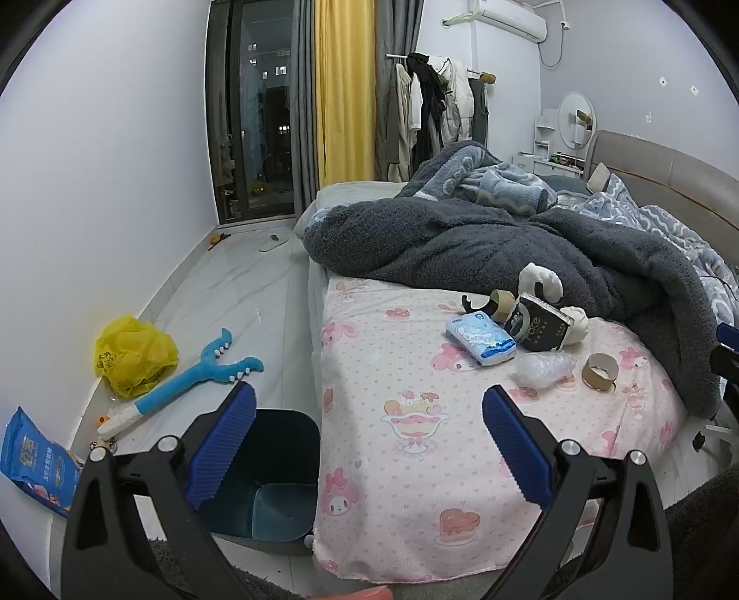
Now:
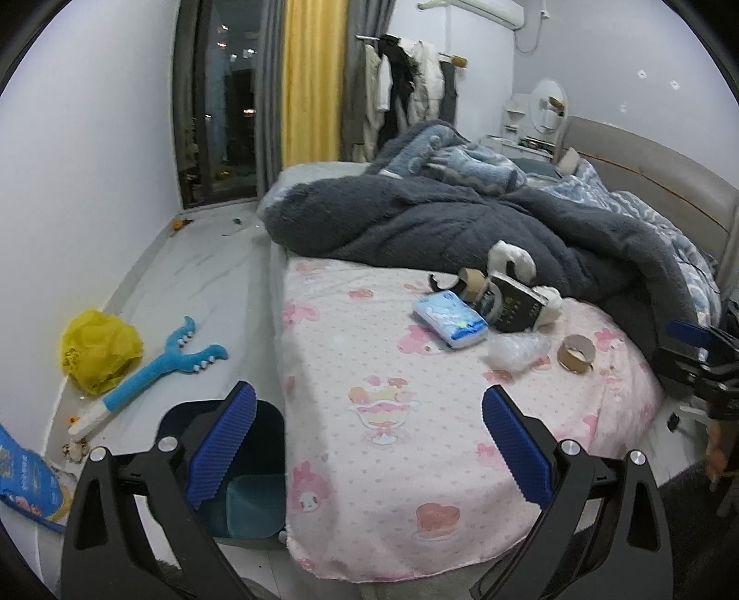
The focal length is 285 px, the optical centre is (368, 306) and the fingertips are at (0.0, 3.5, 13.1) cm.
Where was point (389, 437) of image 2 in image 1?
[419, 447]
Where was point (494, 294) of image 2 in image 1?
[522, 314]
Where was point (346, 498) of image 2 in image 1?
[375, 502]
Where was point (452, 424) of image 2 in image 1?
[478, 437]
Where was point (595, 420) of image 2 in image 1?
[613, 436]
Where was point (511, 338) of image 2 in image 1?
[537, 357]
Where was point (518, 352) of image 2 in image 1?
[543, 370]
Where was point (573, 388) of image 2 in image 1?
[595, 405]
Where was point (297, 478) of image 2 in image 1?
[329, 483]
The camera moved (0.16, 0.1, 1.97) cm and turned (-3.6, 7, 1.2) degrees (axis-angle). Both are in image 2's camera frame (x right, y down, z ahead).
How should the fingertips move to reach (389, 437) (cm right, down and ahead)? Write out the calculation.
In image 1: (419, 447)
Lens distortion: too large to triangulate
Depth by eye ~ 20.1 cm
Right of the camera ~ 1.6 cm
Down from the camera ~ 10.0 cm
Offset = (right, down, depth) - fingertips = (1.6, 10.0, 20.1) - (0.0, 3.5, 13.1) = (1.6, 6.5, 7.0) cm
If I closed now, would that point be between the fingertips? no
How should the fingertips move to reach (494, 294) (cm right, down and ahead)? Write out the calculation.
In image 1: (522, 314)
Lens distortion: too large to triangulate
Depth by eye ~ 28.1 cm
Right of the camera ~ 13.4 cm
Down from the camera ~ -1.3 cm
Offset = (right, down, depth) - fingertips = (13.4, -1.3, 28.1) - (0.0, 3.5, 13.1) = (13.4, -4.8, 15.0) cm
If I closed now, would that point be between the fingertips? no
